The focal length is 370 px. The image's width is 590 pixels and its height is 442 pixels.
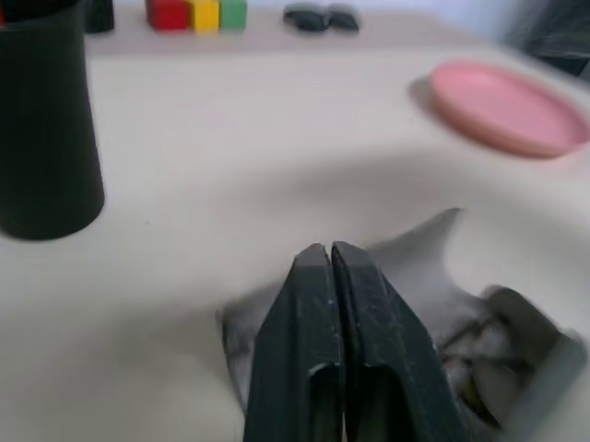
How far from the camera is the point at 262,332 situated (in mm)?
67

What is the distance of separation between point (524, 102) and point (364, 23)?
0.953ft

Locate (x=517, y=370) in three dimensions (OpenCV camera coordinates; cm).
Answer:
(11.0, 7.3, 17.8)

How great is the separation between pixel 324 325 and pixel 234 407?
11.1 cm

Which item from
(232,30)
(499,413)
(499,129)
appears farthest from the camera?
(232,30)

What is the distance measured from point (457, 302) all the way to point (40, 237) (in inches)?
9.34

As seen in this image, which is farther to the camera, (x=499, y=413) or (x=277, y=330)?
(x=499, y=413)

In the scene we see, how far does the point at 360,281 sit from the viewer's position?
0.075 meters

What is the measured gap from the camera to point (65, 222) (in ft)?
0.646

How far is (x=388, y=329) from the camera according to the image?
64mm

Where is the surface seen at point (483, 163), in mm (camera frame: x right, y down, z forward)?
(177, -56, 339)

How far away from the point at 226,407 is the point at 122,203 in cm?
14.2

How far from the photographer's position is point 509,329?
192 millimetres

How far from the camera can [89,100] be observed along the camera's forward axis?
0.584ft

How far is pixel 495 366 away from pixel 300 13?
51.7 cm

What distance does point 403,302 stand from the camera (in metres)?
0.072

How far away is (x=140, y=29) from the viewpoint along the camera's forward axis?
1.419 feet

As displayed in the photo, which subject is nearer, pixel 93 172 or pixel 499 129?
pixel 93 172

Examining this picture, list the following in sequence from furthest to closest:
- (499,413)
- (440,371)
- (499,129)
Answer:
(499,129) > (499,413) > (440,371)

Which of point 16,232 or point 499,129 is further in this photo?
point 499,129

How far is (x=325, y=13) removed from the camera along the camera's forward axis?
0.546m

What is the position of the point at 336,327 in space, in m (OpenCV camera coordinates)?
(0.007, 0.018, 0.063)

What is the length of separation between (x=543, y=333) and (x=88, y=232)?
248mm
